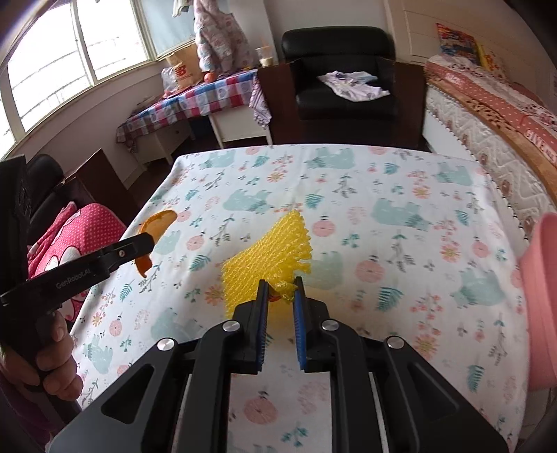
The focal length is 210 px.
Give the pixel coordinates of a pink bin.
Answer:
(543, 278)

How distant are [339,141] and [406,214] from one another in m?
1.09

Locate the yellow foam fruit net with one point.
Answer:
(267, 261)

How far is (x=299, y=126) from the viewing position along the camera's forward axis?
113.9cm

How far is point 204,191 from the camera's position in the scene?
0.947 feet

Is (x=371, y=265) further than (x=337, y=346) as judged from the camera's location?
Yes

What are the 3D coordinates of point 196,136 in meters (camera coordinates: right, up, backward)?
(-0.799, 0.895, -1.818)

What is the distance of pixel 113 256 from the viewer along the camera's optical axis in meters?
0.12

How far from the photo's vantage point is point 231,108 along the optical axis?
46.09 inches

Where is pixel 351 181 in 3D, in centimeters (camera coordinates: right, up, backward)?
(8.5, 5.8, -24.2)

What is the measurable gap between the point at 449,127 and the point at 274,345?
1092 mm

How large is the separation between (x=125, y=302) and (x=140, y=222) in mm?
130

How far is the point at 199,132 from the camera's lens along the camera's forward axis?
1787 millimetres

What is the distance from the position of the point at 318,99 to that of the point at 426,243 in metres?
1.07

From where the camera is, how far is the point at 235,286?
0.15 metres

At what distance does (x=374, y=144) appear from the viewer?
3.618 ft

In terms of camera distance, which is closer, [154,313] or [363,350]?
[363,350]

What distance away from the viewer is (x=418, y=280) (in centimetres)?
14.9

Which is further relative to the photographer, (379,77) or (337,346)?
(379,77)
